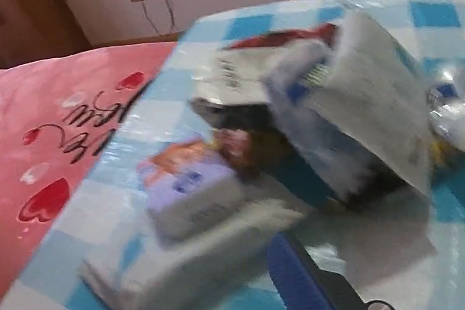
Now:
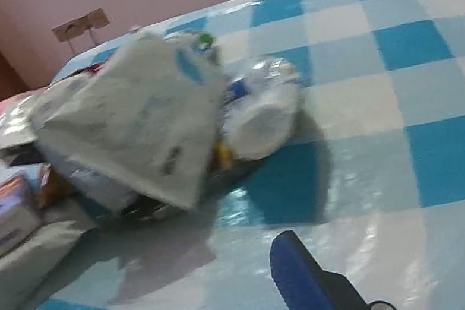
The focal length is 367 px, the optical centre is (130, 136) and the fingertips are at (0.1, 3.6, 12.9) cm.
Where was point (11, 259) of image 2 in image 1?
[216, 239]
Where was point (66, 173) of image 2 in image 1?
[305, 146]
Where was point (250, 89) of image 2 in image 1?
[459, 93]
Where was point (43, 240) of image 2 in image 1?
[255, 219]
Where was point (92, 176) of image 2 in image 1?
[331, 155]
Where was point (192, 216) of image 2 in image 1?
[414, 209]
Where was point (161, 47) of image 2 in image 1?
[380, 30]
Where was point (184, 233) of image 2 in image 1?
[400, 225]
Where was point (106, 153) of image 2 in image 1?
[372, 133]
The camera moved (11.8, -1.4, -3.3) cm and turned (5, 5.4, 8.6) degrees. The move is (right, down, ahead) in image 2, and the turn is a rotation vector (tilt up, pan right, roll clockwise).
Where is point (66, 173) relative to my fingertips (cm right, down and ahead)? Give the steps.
Same point in image 1: (305, 146)
Lens distortion: large, but it mostly cancels out here
Corrected for the turn = (305, 146) rotated by (-5, -5.4, -8.6) degrees = (267, 154)
Parallax in x = 267 - 66 = 201 px
Pixels from centre = 267 - 130 = 137 px
Depth = (focal length · move right - pixels from centre · move ahead) / parallax = (367 · 11.8 - 137 · (-3.3)) / 201 = (4330.6 - (-452.1)) / 201 = 4782.7 / 201 = 23.8 cm
Right of the camera = (x - centre x) · depth / focal length = (66 - 130) · 23.8 / 367 = -4.2 cm
Down from the camera = (y - centre y) · depth / focal length = (173 - 136) · 23.8 / 367 = 2.4 cm
Offset = (right, down, depth) - fingertips = (-4.2, 2.4, 23.8) - (0.1, 3.6, 12.9) = (-4.3, -1.2, 10.9) cm
Is that point where the fingertips would close? no
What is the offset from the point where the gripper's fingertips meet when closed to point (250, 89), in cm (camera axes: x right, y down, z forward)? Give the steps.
Same point in image 1: (459, 93)
Lens distortion: too large to triangulate
Estimated depth ≈ 22.3 cm
Right of the camera ≈ 7.6 cm
Down from the camera ≈ -3.0 cm
Offset = (right, down, depth) - fingertips = (7.6, -3.0, 22.3) - (0.1, 3.6, 12.9) = (7.5, -6.6, 9.4) cm
Is that point where the fingertips would close? no
